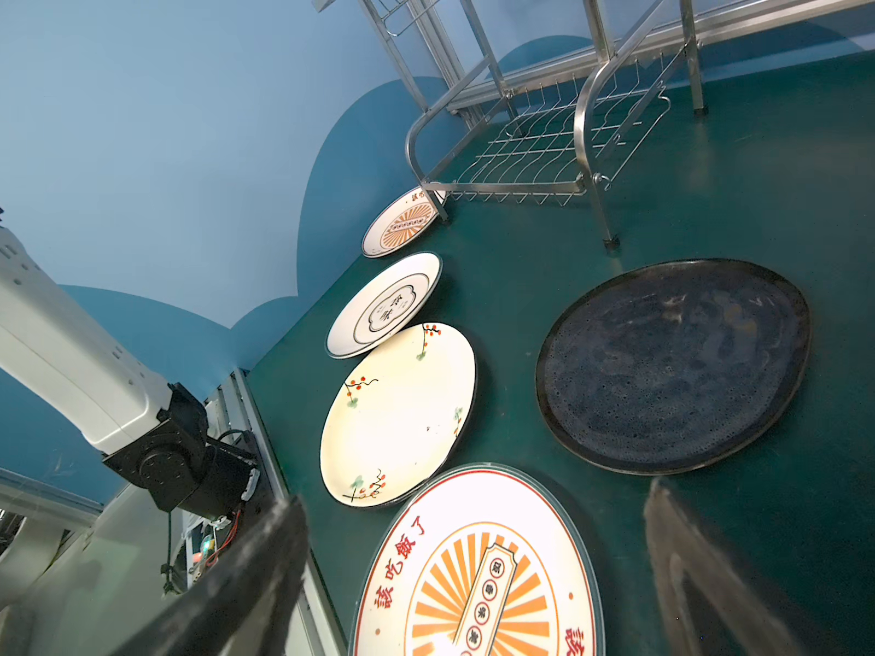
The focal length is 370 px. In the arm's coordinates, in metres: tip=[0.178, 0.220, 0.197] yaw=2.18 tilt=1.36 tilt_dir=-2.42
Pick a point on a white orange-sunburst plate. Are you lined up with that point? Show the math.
White orange-sunburst plate: pixel (484, 513)
Going straight down, the gripper lands at: (625, 641)
Offset right in the image ≈ -0.080 m
Offset up in the image ≈ 0.075 m
Image right, in the arm's axes = (cos(yaw), sin(yaw)) = (cos(2.18), sin(2.18)) = (-0.572, 0.820)
Image up, in the arm's axes = (-sin(yaw), cos(yaw)) = (-0.820, -0.572)
Move = offset right × image right + offset up × image up = -0.080 × (-0.572, 0.820) + 0.075 × (-0.820, -0.572) = (-0.016, -0.108) m
New position = tip + move = (0.178, 0.220) + (-0.016, -0.108) = (0.162, 0.112) m
Length of the move = √((-0.016)² + (-0.108)²) = 0.109 m
Lined up (within 0.02 m)? 0.109 ≥ 0.02, so no
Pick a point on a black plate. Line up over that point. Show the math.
Black plate: pixel (674, 356)
Going straight down, the gripper lands at: (625, 641)
Offset right in the image ≈ 0.089 m
Offset up in the image ≈ 0.149 m
Image right, in the arm's axes = (cos(yaw), sin(yaw)) = (cos(2.18), sin(2.18)) = (-0.572, 0.820)
Image up, in the arm's axes = (-sin(yaw), cos(yaw)) = (-0.820, -0.572)
Move = offset right × image right + offset up × image up = 0.089 × (-0.572, 0.820) + 0.149 × (-0.820, -0.572) = (-0.173, -0.012) m
New position = tip + move = (0.178, 0.220) + (-0.173, -0.012) = (0.005, 0.208) m
Length of the move = √((-0.173)² + (-0.012)²) = 0.173 m
Already lined up (within 0.02 m)? 0.173 ≥ 0.02, so no
